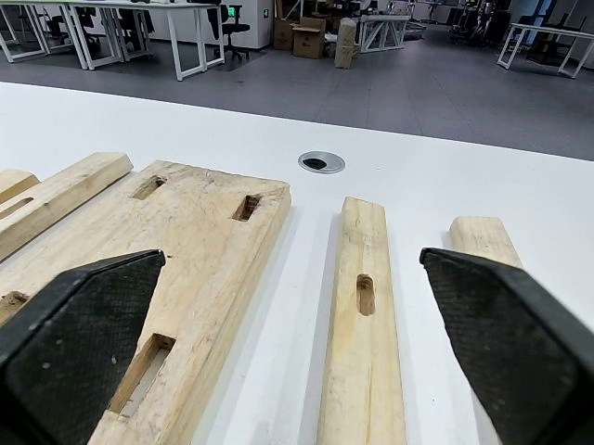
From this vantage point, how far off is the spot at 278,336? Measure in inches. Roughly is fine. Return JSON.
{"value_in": 7}
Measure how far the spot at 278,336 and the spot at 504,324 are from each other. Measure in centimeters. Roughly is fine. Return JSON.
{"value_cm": 13}
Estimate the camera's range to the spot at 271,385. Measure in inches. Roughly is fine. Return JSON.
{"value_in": 6}
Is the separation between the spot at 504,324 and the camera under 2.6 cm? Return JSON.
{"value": false}
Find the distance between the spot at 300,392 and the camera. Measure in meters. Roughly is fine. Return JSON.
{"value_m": 0.15}
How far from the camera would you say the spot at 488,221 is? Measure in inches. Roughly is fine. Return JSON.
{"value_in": 9}
